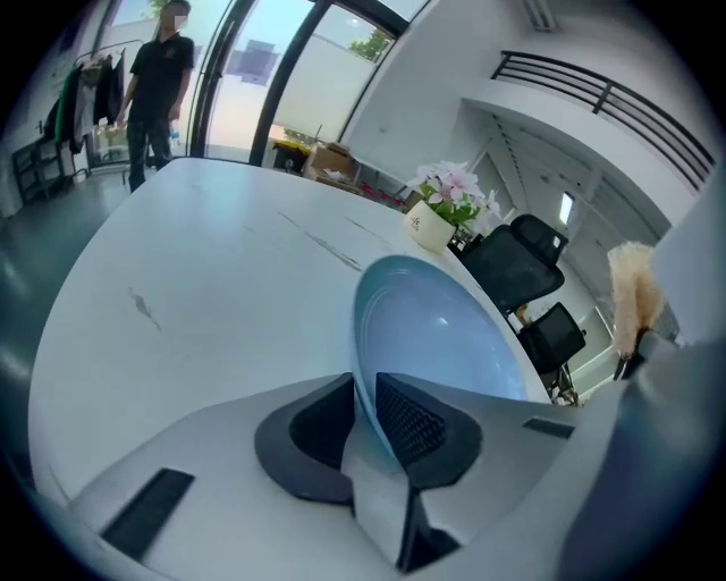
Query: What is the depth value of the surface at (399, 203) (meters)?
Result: around 2.128 m
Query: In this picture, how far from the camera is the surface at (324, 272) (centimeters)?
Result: around 16.9 cm
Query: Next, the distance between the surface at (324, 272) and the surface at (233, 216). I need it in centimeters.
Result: around 12.6 cm
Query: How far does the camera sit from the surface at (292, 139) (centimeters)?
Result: around 157.1 cm
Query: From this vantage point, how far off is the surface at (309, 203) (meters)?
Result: around 0.253 m
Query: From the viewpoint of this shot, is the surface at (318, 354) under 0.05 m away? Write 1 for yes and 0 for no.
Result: 0
